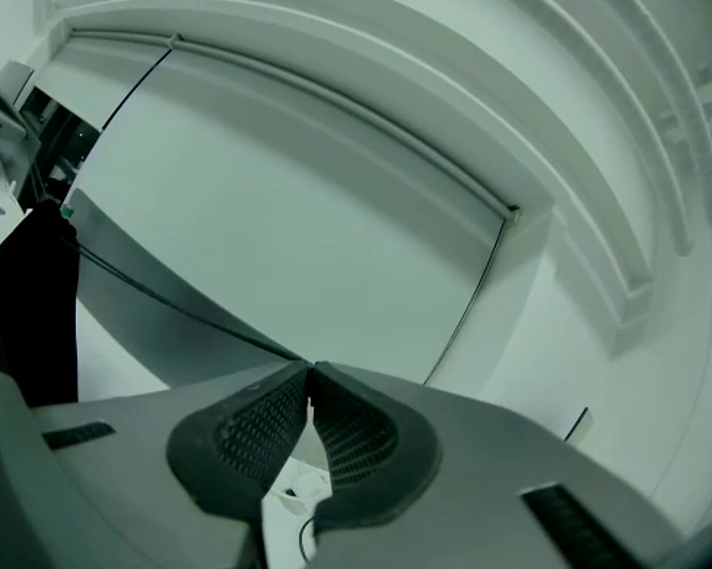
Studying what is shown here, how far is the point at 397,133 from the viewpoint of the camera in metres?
0.686

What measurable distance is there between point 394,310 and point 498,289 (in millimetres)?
368

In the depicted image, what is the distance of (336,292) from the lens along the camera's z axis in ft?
2.259

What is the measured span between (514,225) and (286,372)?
98.1cm

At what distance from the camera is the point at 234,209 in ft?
1.992

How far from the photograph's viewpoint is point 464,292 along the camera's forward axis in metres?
0.785

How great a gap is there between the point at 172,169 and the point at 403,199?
0.833 meters

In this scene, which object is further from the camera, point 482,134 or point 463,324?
point 463,324

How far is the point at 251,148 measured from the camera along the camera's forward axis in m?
0.605

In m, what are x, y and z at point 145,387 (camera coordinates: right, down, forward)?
(-0.466, 0.259, 0.352)

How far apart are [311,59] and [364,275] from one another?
0.791 meters

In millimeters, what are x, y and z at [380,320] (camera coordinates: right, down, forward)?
(78, 116, 723)

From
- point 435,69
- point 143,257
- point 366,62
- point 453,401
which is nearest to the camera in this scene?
point 453,401

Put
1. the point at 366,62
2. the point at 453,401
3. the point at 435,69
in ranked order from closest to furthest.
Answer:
the point at 453,401 < the point at 366,62 < the point at 435,69

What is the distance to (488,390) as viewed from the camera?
1.924ft

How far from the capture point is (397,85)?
54.1 cm

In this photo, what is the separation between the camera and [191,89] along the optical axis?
1.733 ft

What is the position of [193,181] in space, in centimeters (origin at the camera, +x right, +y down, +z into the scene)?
(-54.6, -34.4, 56.9)

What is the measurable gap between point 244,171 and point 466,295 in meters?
0.887

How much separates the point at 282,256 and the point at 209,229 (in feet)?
0.858

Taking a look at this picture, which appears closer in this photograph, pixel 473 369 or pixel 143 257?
pixel 143 257

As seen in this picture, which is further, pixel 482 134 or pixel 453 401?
pixel 482 134

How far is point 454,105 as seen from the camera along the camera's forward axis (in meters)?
0.533
